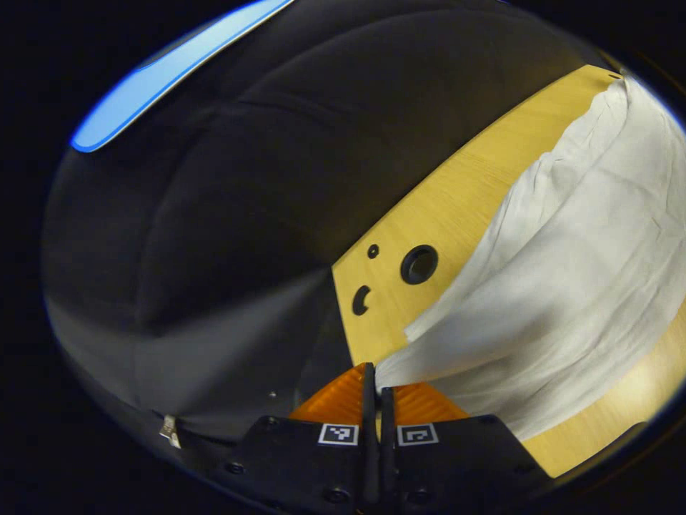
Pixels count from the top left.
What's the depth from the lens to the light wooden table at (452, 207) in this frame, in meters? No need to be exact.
0.27 m.
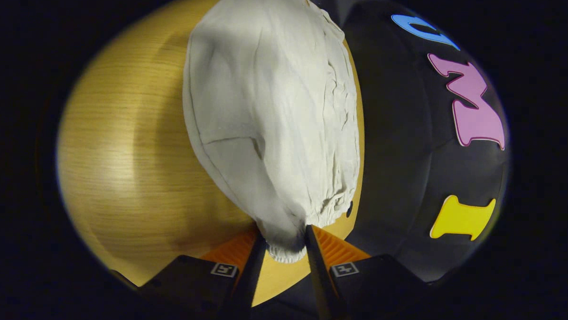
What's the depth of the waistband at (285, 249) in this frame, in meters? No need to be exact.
0.11 m.
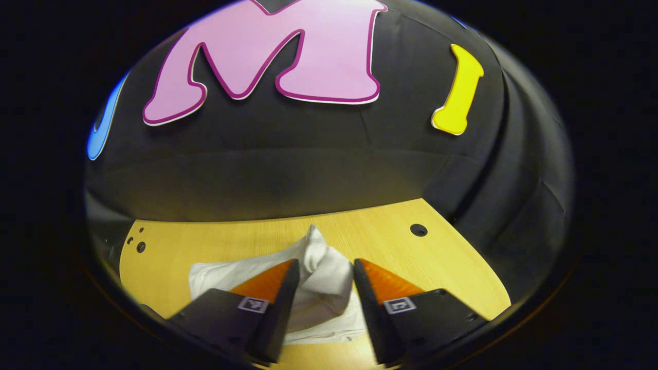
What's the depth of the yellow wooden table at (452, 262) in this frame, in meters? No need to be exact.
0.29 m.
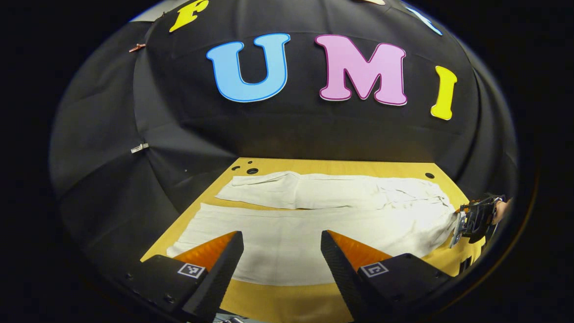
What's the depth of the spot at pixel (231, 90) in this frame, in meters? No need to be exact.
0.52 m.
